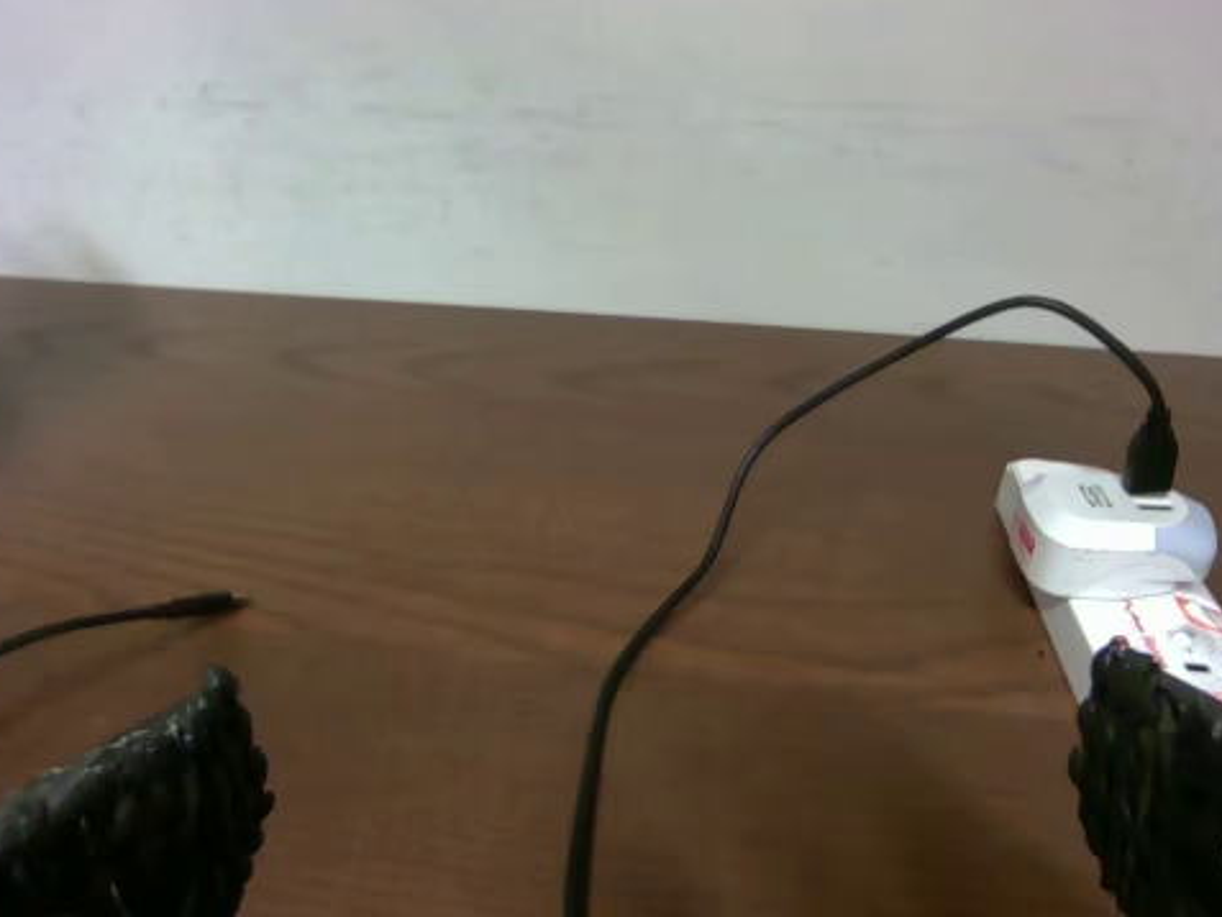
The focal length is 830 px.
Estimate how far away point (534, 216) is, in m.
0.592
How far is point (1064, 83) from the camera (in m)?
0.505
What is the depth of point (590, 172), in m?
0.572
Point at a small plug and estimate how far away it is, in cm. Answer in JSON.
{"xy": [1151, 454], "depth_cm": 32.8}
